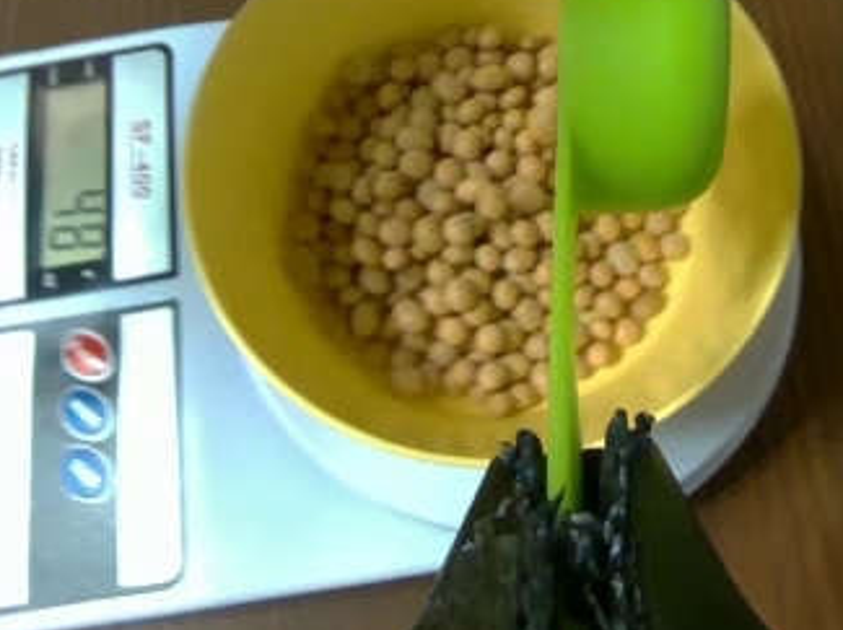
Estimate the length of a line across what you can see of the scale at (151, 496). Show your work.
Physical span ≈ 15.2 cm
Edges: (126, 37), (216, 605)
Apparent span = √((216 - 126)² + (605 - 37)²) = 575 px
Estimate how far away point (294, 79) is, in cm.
18.7
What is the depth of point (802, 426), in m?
0.232
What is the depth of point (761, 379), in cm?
20.1
